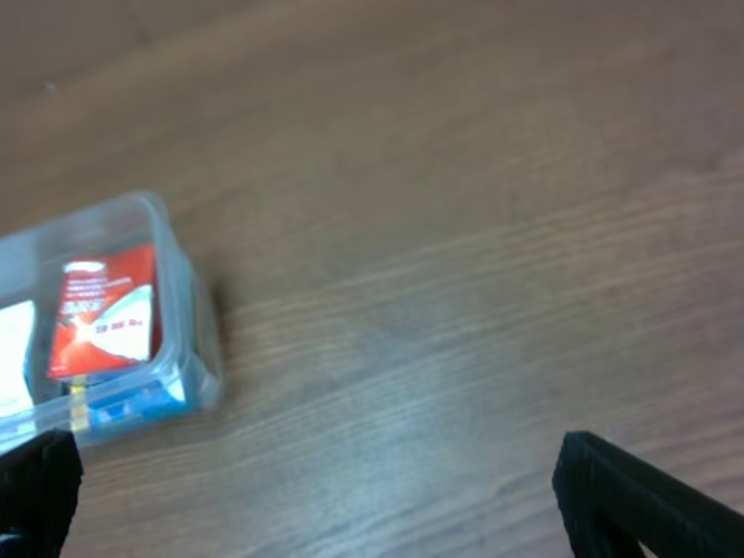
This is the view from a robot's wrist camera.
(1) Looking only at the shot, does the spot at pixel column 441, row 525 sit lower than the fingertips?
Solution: yes
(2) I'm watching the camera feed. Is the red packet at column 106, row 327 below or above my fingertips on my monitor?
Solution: above
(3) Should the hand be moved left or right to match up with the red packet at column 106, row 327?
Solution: left
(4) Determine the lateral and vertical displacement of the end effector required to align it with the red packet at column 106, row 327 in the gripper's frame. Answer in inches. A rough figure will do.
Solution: left by 5 / down by 4
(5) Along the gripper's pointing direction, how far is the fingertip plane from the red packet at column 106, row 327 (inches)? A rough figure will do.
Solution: 8
